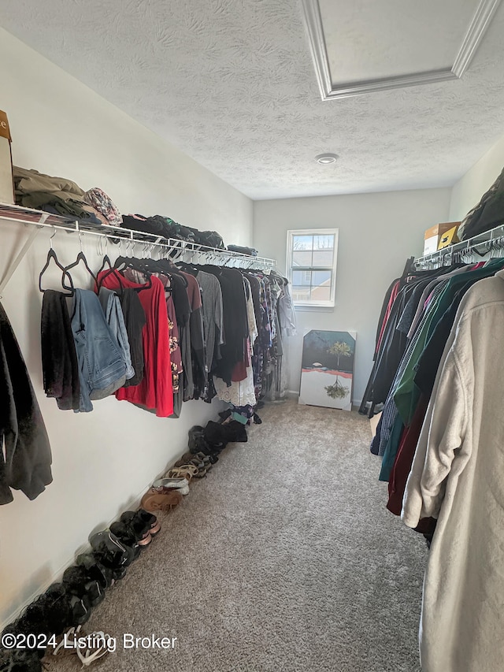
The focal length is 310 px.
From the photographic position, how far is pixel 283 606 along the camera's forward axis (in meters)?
1.48

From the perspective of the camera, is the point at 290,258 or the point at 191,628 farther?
the point at 290,258

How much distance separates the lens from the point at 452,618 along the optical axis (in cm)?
89

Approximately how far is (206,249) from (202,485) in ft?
5.84

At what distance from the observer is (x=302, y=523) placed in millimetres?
1992

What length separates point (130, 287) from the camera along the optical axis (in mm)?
1588

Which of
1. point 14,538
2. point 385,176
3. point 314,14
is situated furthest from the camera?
point 385,176

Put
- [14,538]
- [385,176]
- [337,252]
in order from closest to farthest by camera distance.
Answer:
[14,538], [385,176], [337,252]

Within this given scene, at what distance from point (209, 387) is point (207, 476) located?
29.8 inches

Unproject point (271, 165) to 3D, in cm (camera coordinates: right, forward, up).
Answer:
(16, 262, 144)

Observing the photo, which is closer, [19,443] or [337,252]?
[19,443]

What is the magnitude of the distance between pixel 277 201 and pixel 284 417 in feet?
8.46

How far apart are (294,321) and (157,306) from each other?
7.36 feet

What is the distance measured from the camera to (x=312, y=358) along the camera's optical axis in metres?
3.86

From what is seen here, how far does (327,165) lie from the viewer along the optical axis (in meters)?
2.61

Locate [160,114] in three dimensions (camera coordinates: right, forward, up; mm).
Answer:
(-536, 1823, 1292)

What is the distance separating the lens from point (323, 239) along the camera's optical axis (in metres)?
3.75

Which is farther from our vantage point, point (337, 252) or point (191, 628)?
point (337, 252)

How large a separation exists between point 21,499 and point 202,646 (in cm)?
100

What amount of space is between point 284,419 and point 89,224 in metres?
2.72

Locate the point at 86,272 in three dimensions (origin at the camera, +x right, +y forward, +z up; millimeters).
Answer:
(-862, 1624, 328)

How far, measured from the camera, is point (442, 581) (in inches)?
34.6

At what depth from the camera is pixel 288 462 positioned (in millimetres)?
2650
